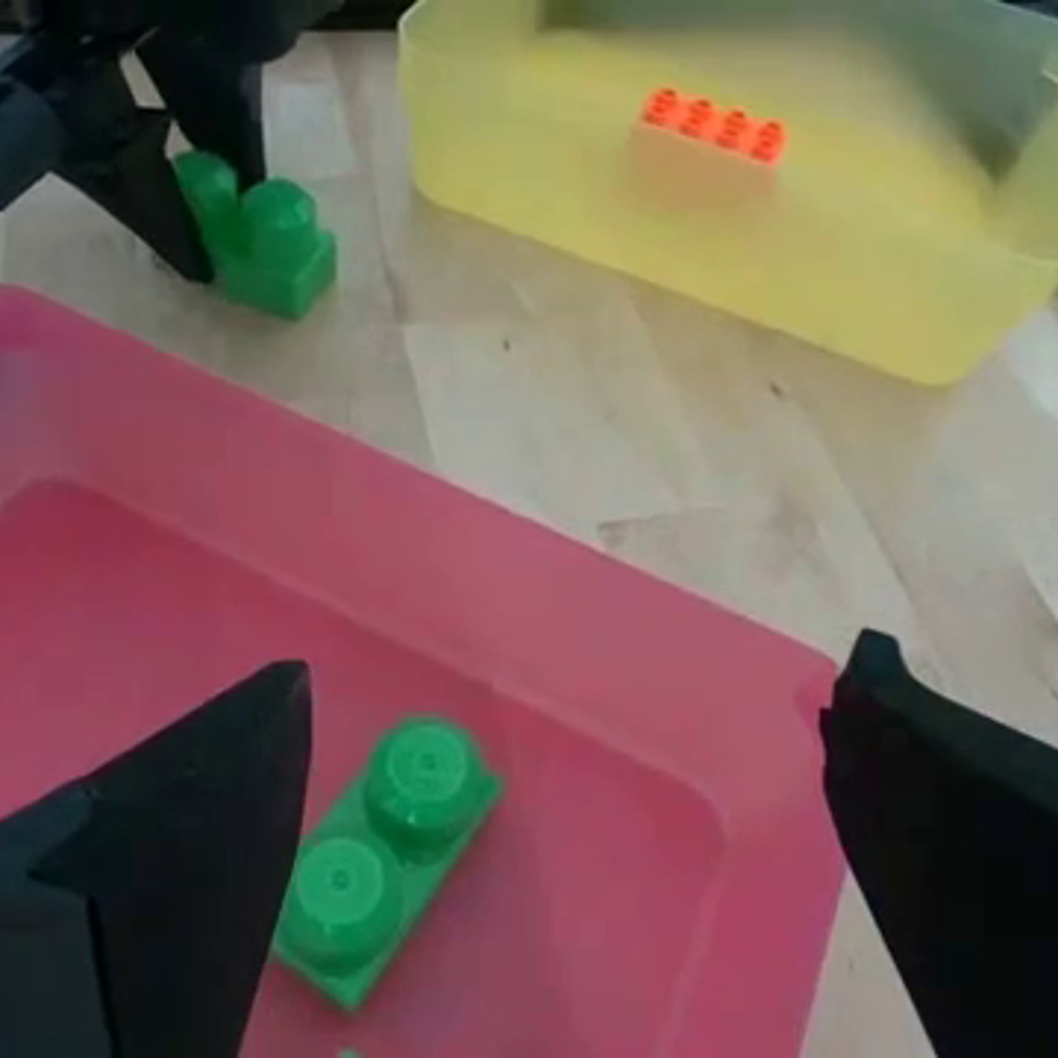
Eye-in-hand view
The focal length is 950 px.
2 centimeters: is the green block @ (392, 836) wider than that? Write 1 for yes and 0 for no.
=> 1
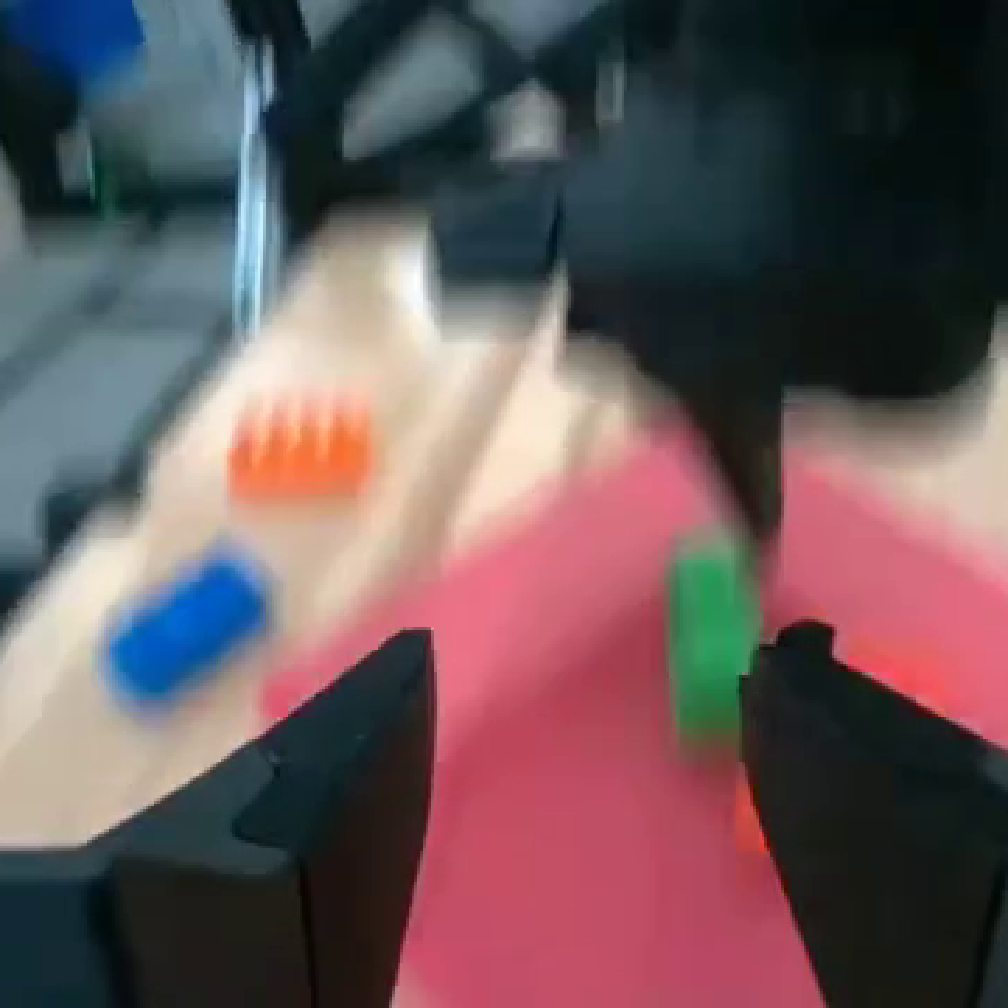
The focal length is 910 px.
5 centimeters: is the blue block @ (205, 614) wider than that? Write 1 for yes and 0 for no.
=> 0
